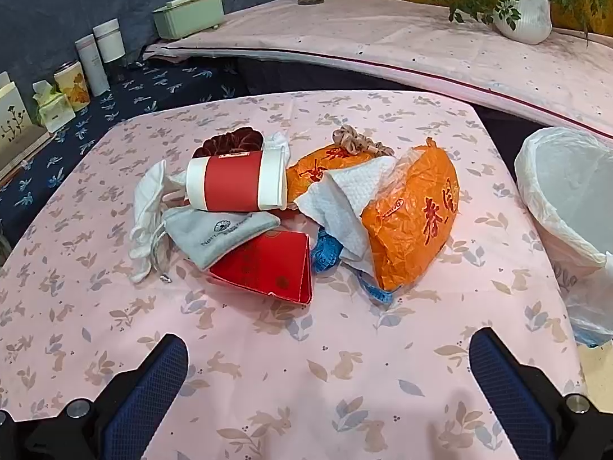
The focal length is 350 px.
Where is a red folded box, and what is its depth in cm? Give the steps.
Position in the image: (269, 269)
Edges: (257, 293), (275, 230)
Apparent size = √((275 - 257)² + (293 - 230)²) = 66 px
True size ≈ 5.0 cm
Distance = focal length × true size / apparent size = 350 × 5.0 / 66 = 26.5 cm
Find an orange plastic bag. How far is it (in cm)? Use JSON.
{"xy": [409, 221], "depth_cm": 25.1}
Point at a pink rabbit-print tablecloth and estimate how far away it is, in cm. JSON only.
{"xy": [269, 401], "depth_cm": 21.5}
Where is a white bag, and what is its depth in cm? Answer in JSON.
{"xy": [600, 227], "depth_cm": 41.9}
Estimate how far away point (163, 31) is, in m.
0.820
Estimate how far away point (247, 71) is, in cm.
87.6
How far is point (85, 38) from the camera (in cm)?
68.7
